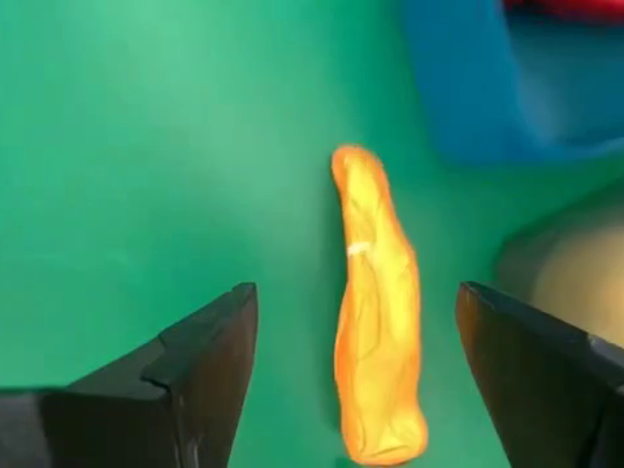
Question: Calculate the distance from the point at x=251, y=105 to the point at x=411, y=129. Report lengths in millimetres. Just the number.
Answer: 74

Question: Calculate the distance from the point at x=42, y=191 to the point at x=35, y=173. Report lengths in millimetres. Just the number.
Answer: 7

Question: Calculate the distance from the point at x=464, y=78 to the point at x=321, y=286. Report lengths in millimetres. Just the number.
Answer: 100

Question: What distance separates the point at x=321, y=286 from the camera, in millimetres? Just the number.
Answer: 185

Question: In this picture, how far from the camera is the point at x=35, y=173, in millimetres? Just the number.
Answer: 164

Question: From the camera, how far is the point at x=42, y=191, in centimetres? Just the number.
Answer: 16.4

